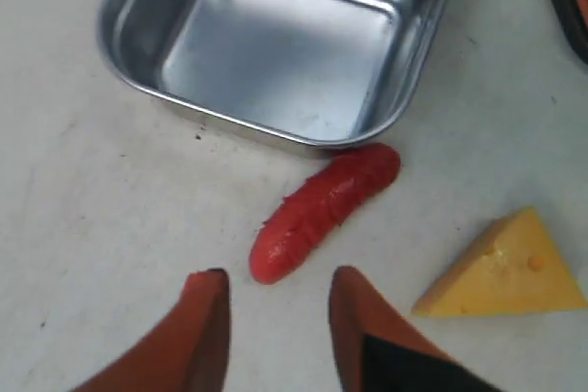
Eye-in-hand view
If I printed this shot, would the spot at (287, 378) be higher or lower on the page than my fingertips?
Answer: In the shot, the spot at (287, 378) appears lower than the fingertips.
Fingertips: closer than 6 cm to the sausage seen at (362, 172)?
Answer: No
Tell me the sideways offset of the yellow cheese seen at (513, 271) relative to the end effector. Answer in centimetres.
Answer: It comes to 10.3 cm to the right.
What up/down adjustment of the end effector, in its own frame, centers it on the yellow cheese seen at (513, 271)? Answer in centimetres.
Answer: The gripper should go 4.1 cm down.
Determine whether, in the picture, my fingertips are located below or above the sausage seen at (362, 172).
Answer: In the picture, the fingertips are below the sausage seen at (362, 172).
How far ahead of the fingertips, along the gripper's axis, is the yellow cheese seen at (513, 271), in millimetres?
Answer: I'd say 83 mm.
